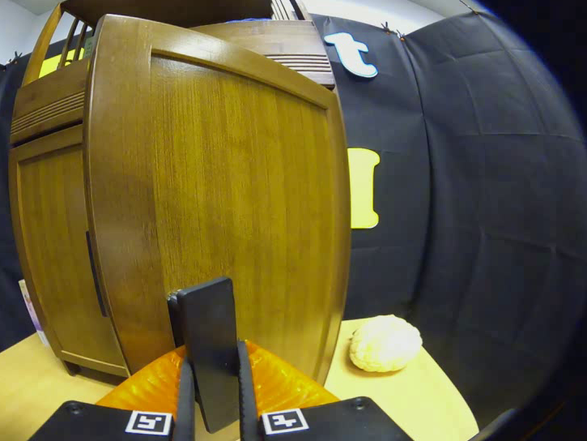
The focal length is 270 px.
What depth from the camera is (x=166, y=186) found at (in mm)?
120

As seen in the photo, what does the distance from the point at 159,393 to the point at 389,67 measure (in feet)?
4.069

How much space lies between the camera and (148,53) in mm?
96

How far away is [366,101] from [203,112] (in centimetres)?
90.8

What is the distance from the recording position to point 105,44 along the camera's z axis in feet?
0.238

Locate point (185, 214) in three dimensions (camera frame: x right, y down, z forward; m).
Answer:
(-0.058, -0.004, 0.131)

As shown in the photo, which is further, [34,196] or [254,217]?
[34,196]

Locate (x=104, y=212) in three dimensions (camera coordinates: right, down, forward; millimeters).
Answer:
(-76, -4, 85)

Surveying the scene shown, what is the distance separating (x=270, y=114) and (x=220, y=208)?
0.098 meters

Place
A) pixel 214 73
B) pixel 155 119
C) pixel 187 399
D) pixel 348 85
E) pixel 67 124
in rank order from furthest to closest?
pixel 348 85 > pixel 67 124 > pixel 214 73 > pixel 155 119 > pixel 187 399

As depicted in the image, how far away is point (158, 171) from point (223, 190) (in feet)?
0.155

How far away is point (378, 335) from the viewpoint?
527mm

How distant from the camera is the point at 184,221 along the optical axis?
0.130 m

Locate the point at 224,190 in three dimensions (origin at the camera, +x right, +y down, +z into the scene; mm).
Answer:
(-42, -21, 155)

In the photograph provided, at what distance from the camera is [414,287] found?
1.038m

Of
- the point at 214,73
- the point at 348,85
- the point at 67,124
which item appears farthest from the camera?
the point at 348,85

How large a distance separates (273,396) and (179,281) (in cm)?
8.4

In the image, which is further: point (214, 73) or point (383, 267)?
point (383, 267)

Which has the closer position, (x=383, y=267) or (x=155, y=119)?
(x=155, y=119)

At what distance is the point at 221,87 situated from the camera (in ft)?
0.480

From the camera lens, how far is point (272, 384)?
0.301 feet

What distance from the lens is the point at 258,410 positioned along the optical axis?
72mm

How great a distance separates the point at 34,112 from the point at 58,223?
0.767 feet
